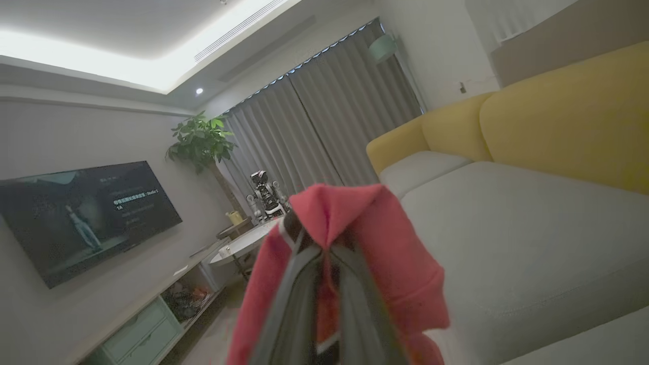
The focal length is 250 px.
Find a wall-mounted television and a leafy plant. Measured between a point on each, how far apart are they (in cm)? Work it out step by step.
Wall-mounted television: pixel (84, 213), depth: about 163.7 cm
Leafy plant: pixel (201, 146), depth: about 291.8 cm
Difference across the image: about 63.6 cm
Depth difference = 291.8 - 163.7 = 128.1 cm
Distance = sqrt(difference across the image^2 + depth difference^2) = sqrt(63.6^2 + 128.1^2) = 143.0 cm
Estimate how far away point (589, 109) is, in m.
0.69
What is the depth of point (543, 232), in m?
0.63
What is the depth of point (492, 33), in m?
1.47
